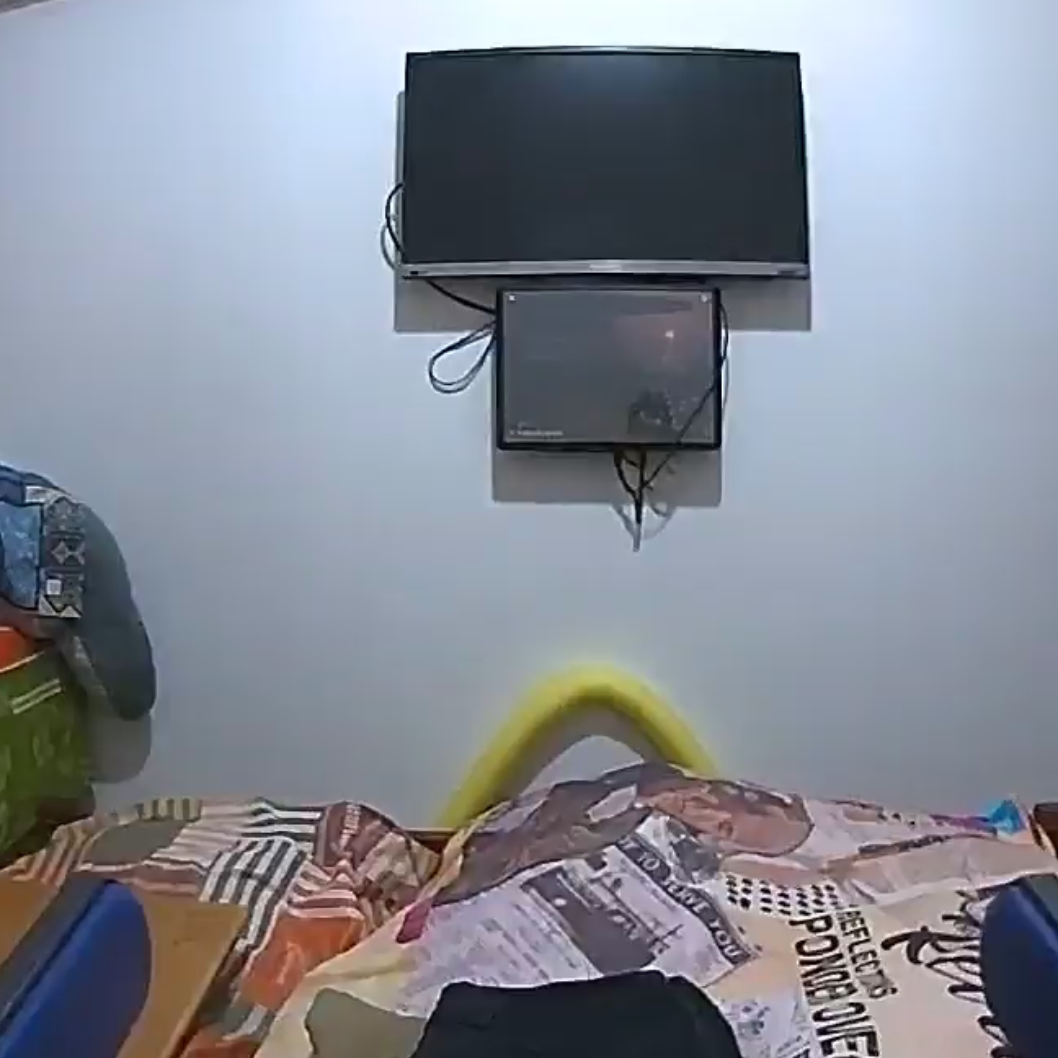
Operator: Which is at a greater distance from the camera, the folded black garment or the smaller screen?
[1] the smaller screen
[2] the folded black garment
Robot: [1] the smaller screen
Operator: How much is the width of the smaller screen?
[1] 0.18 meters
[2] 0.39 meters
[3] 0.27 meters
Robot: [2] 0.39 meters
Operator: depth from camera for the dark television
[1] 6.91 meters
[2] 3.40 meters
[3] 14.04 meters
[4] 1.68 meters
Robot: [4] 1.68 meters
